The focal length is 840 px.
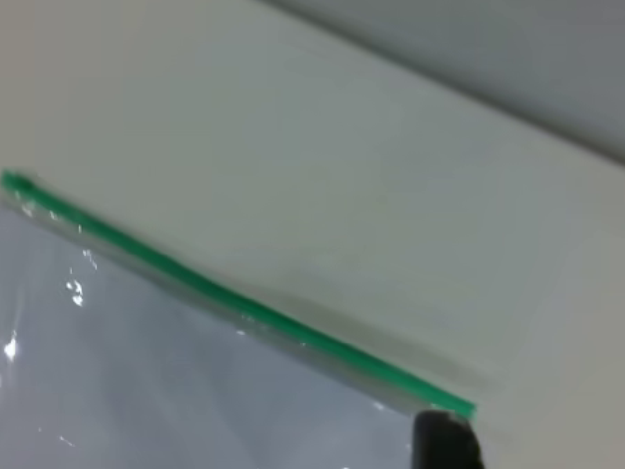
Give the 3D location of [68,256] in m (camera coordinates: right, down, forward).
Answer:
(-0.149, 0.014, 0.511)

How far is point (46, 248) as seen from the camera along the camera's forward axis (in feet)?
1.685

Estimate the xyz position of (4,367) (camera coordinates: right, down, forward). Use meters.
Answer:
(-0.180, 0.078, 0.491)

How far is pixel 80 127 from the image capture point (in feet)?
1.778

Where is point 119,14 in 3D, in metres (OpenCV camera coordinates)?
(-0.131, -0.150, 0.573)

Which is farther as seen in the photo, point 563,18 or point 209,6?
point 209,6

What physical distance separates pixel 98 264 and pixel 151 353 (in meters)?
0.066

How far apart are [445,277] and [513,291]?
0.038 m

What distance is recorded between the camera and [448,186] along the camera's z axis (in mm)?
508

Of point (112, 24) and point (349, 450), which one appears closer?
point (349, 450)

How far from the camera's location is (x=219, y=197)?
516 millimetres

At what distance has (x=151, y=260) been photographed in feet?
1.657

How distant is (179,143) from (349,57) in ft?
0.405

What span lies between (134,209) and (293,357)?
0.137 metres

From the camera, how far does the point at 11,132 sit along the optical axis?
0.545 metres

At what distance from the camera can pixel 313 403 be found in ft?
1.535

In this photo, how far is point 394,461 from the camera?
1.490 feet

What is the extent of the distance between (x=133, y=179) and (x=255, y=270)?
0.330 feet

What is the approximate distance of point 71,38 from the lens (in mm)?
569

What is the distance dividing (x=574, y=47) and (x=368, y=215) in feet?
0.480
